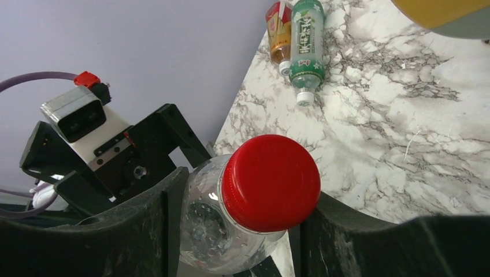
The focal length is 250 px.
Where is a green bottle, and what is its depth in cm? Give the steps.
Pixel: (307, 74)
Opposite edges: (290, 53), (322, 53)
Apparent size = 322 − 290 = 32 px
True size ≈ 5.9 cm
Depth = focal length × true size / apparent size = 250 × 5.9 / 32 = 46.1 cm
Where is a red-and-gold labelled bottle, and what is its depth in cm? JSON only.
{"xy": [278, 15], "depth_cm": 55.6}
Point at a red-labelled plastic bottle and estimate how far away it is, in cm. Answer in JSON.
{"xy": [252, 193], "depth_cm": 8.8}
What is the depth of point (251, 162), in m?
0.091
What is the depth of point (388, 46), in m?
0.381
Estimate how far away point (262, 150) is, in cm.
9.3
